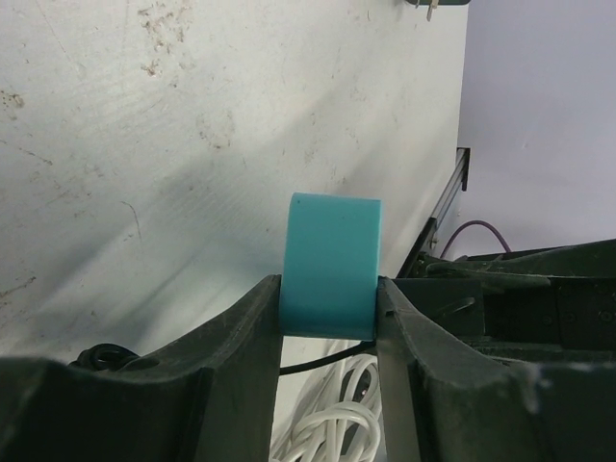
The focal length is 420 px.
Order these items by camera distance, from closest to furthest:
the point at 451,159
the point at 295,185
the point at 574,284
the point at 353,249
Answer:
1. the point at 353,249
2. the point at 574,284
3. the point at 295,185
4. the point at 451,159

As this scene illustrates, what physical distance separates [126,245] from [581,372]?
16.6 cm

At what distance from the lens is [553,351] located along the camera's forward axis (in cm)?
19.0

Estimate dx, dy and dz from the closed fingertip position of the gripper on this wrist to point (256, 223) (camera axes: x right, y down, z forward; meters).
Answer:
(-0.036, -0.023, 0.091)

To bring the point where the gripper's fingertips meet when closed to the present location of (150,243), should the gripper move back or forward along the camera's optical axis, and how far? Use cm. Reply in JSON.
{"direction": "forward", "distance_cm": 3.0}

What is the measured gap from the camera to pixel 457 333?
185 mm

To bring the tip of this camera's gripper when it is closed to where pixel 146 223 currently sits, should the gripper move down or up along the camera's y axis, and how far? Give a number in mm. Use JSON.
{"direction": "up", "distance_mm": 22}

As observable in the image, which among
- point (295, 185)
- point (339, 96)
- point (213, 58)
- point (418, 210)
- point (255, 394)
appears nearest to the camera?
point (255, 394)

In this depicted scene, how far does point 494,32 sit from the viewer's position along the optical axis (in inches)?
24.18

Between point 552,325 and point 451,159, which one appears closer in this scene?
point 552,325

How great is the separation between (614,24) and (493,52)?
16.1 cm

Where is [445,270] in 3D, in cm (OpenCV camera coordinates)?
(6.7, 1.9, 19.7)

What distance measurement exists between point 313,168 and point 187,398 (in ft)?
0.766

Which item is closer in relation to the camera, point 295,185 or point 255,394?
point 255,394

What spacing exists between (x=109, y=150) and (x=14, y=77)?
0.115 ft

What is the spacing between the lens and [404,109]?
0.415 metres

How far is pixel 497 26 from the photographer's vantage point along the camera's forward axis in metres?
0.608

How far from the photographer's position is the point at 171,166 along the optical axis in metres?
0.180

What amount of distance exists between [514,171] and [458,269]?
627 millimetres

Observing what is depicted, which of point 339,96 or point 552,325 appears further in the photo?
point 339,96

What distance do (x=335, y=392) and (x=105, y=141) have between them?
286mm

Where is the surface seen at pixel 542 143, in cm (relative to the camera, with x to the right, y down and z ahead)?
(39.7, -14.8, 67.3)

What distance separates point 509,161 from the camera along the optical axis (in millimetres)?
722

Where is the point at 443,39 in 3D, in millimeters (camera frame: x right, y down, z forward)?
(158, -224, 476)

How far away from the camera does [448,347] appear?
80mm

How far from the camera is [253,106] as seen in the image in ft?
0.710

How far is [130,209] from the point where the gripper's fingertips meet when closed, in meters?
0.083
